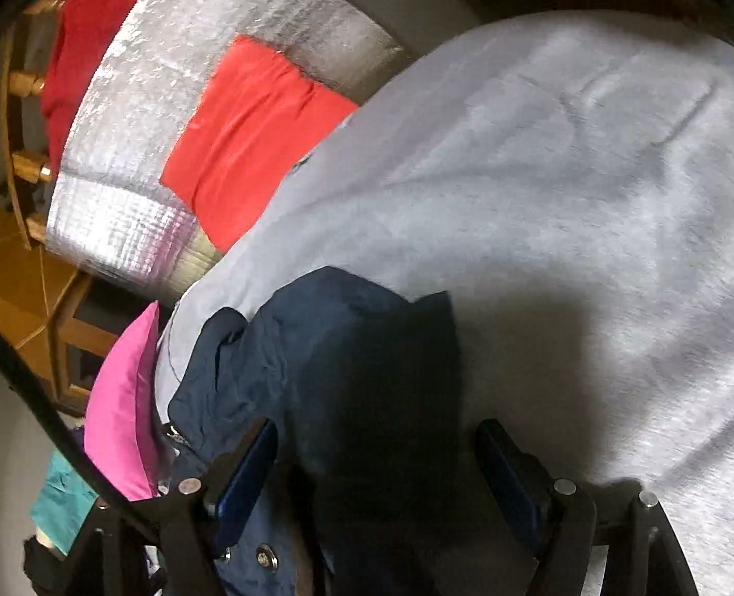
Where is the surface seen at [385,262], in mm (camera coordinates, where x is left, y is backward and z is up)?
(-11, -191, 21)

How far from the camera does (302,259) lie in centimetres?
28.4

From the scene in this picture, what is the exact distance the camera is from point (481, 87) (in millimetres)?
201

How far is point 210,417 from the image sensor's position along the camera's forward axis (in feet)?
0.813

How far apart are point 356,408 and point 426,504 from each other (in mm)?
45

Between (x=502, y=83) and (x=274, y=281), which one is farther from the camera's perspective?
(x=274, y=281)

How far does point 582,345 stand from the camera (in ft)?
0.296

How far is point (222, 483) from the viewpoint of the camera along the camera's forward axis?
0.071 m

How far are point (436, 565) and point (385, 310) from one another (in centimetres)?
11.0

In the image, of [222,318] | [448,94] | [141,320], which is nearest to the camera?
[448,94]

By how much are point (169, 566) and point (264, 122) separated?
0.611 metres

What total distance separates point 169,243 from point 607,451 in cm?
98.5

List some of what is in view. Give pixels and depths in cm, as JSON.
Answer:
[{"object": "sheet", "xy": [574, 205], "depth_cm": 11.1}]

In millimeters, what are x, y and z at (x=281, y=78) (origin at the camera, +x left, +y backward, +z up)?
(158, -478, 417)

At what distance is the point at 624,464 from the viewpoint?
62 mm

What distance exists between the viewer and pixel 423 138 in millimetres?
227

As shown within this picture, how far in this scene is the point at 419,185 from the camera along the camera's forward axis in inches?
7.46

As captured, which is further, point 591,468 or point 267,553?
point 267,553
